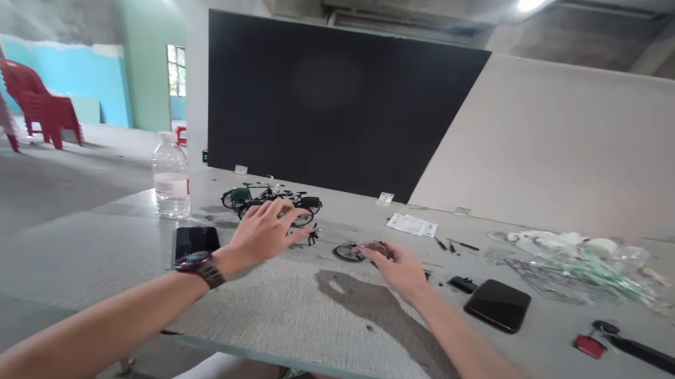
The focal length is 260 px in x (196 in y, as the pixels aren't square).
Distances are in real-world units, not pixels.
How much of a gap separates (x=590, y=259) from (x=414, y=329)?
2.417ft

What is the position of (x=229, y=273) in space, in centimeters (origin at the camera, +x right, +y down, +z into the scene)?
(-14.5, 15.0, 31.5)

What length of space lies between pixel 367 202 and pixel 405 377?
0.729m

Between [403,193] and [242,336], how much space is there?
86.0 cm

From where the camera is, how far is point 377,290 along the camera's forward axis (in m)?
0.418

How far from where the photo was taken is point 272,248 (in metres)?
0.355

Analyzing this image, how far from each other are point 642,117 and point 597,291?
88.0 centimetres

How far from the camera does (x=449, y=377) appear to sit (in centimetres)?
27.4

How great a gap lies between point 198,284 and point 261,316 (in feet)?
0.330

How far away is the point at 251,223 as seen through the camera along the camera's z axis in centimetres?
36.8

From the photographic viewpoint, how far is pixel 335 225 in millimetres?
670

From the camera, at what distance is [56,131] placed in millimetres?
3015

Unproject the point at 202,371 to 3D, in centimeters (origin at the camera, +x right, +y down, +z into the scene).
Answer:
(-22.3, 40.0, 34.5)

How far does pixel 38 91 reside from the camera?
2627 mm

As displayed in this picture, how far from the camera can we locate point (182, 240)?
0.570 meters

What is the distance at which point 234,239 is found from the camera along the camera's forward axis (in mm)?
349

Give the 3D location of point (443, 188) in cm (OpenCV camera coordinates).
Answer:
(37.3, 0.7, 100.9)
